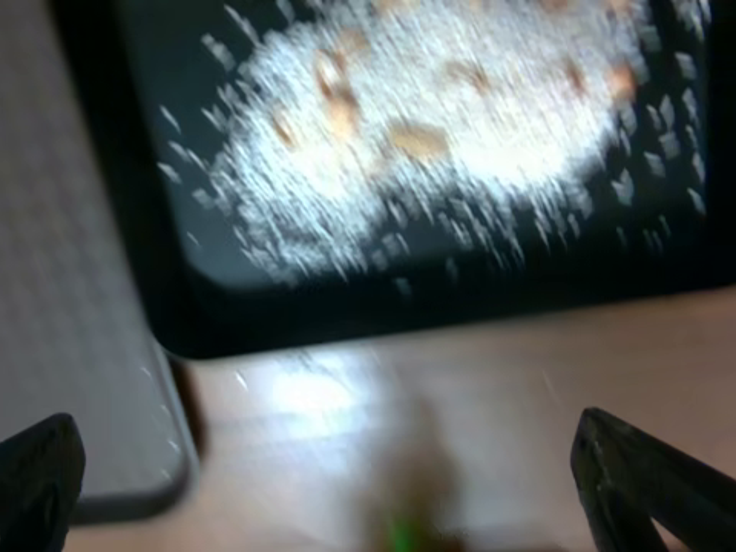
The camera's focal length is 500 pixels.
**Question:** Which way must you shift to be aligned with the black tray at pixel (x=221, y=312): left or right?
**Answer:** left

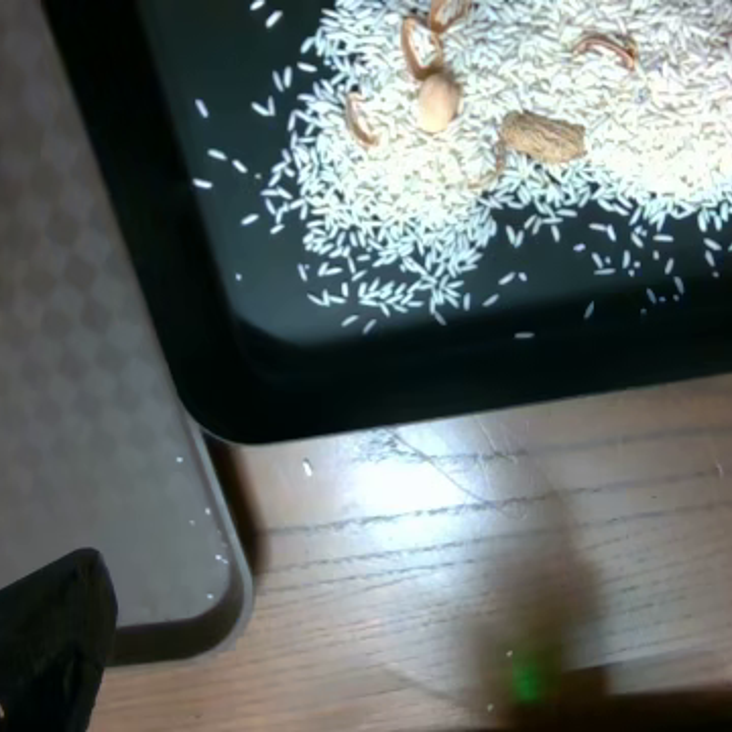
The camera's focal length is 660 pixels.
**Question:** Which way must you shift to be aligned with the black tray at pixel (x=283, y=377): left or right?
**Answer:** left

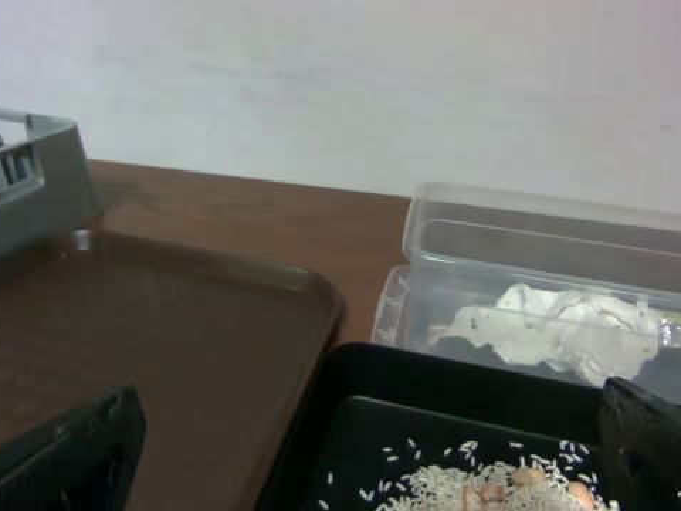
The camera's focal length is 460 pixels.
**Question:** Which way must you shift to be aligned with the black tray at pixel (x=390, y=396): left or right?
**Answer:** right

